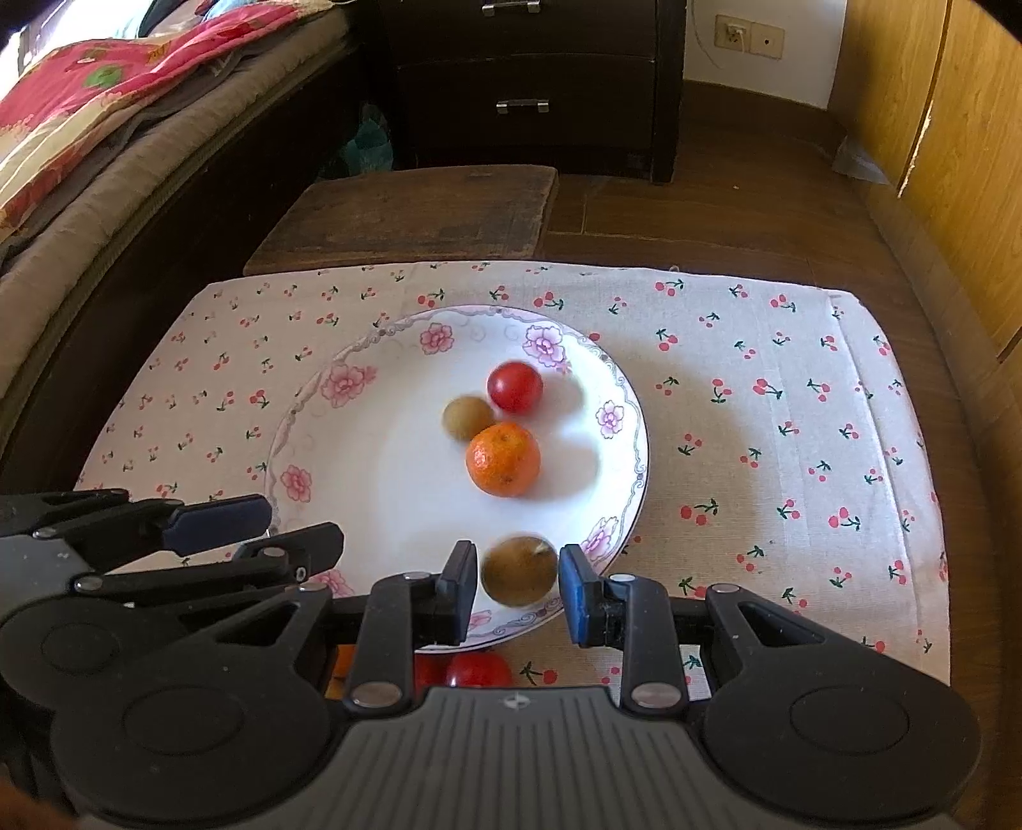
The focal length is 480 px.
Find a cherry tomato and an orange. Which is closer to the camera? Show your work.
Cherry tomato: pixel (516, 384), depth ≈ 23.2 cm
Orange: pixel (502, 459), depth ≈ 21.0 cm
Comparison: 21.0 < 23.2
Answer: orange
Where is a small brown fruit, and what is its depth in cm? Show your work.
Position in the image: (519, 565)
Edges: (519, 536), (519, 606)
Span in the image = 606 − 536 = 70 px
True span ≈ 2.1 cm
Distance from the camera = focal length × true span ÷ span in the image = 480 × 2.1 ÷ 70 = 14.4 cm
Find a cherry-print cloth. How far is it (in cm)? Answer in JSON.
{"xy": [789, 471], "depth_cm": 21.8}
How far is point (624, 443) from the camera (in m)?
0.211
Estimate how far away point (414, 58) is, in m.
0.607
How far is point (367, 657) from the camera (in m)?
0.066
